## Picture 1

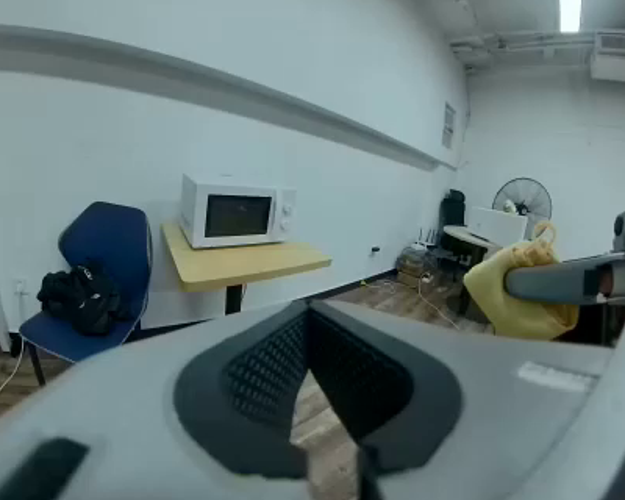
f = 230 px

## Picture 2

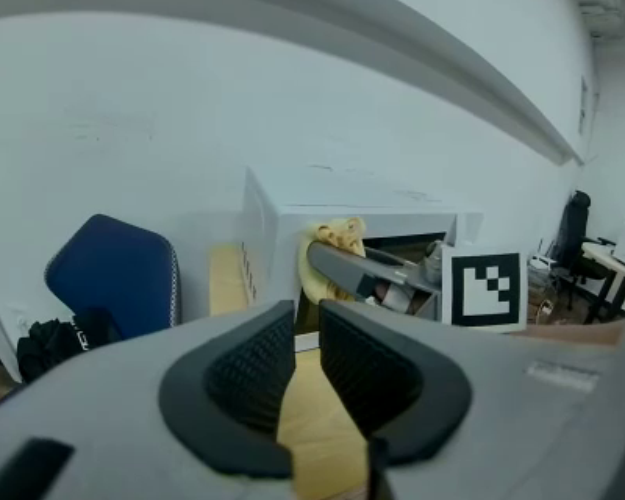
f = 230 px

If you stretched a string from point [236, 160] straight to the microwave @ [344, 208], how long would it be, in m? 0.4m
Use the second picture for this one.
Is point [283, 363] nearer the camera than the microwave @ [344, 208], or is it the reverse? That would be point [283, 363].
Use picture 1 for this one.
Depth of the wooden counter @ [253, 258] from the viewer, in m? Maybe 0.9m.
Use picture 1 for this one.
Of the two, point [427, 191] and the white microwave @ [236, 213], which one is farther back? Looks like point [427, 191].
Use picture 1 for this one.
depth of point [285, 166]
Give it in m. Point [285, 166] sits about 1.4m away.
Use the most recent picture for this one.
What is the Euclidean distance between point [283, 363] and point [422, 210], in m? The distance is about 0.3m.
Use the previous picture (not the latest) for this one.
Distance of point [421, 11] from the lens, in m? 1.5m, roughly.
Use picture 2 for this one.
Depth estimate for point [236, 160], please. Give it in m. Maybe 0.6m.
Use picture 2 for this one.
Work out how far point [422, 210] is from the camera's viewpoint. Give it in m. Looks like 0.4m.
